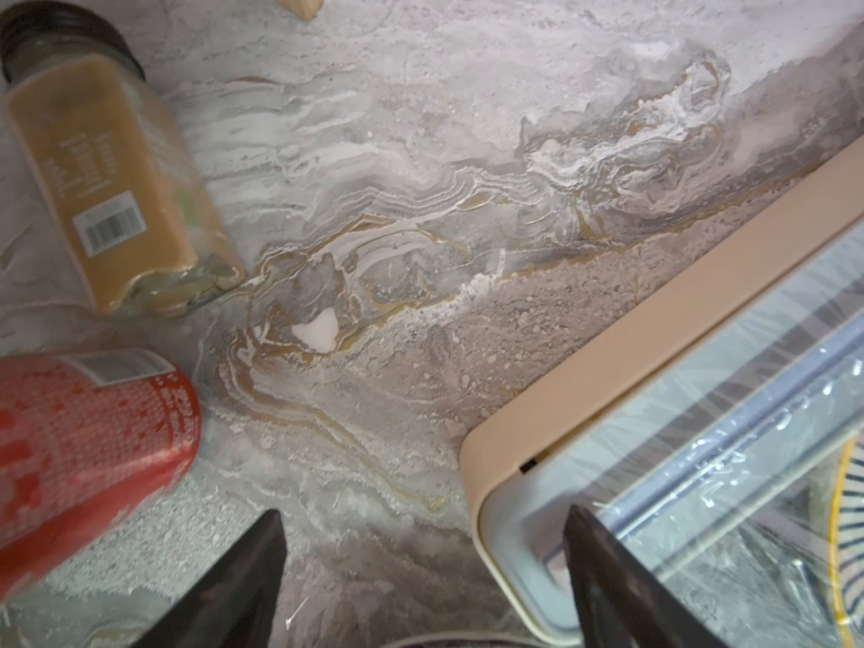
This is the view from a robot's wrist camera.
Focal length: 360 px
what is distance of the spice jar @ (x=118, y=186) to the camera
Report lengths in metres. Return JSON.
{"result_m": 0.126}
what is distance of the red can @ (x=22, y=448) to the camera
Report lengths in metres. Return JSON.
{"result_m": 0.093}
In the left-right direction, how far is the spice jar @ (x=118, y=186) from the fingers? Report lengths in metres. Return JSON. Positive means right.
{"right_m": -0.107}
Relative to the gripper's current aim, how far over and up or down is the red can @ (x=22, y=448)? Report lengths in metres. Return JSON. Positive means right and up.
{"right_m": -0.104, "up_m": 0.018}
